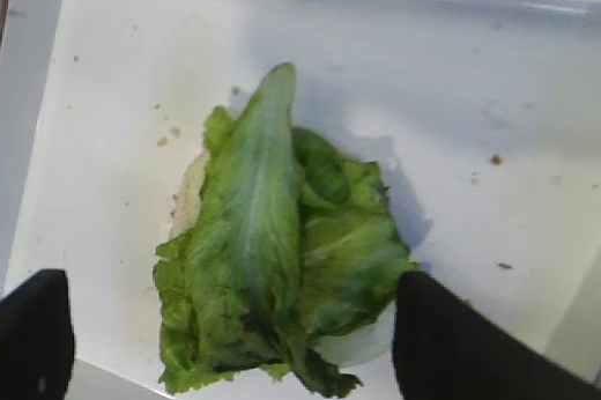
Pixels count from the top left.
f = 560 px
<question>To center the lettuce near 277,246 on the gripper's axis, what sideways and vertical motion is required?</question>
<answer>1.6cm to the right; 2.7cm down</answer>
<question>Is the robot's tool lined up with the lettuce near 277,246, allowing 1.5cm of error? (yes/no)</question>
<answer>no</answer>
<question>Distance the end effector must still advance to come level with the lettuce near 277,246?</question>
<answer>roughly 7.3cm</answer>
